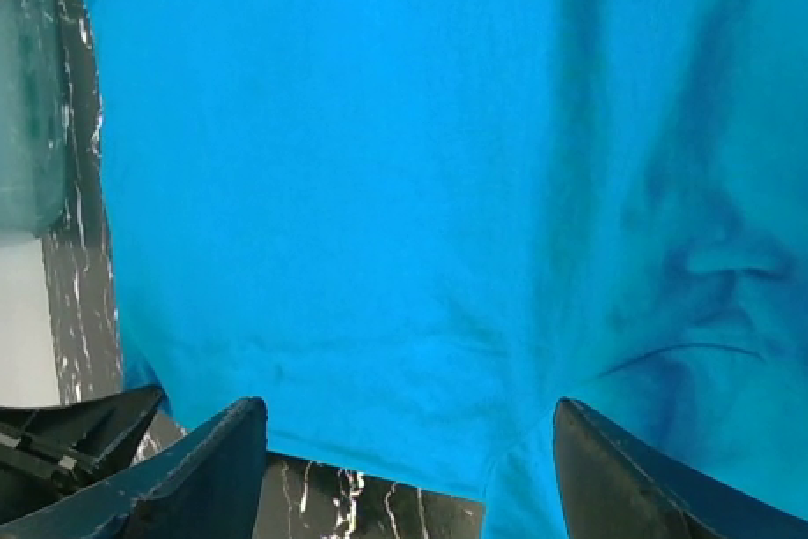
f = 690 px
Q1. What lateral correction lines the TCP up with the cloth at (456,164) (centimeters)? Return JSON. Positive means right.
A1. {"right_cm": 1.8}

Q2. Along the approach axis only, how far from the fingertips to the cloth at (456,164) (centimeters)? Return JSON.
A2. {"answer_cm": 14.0}

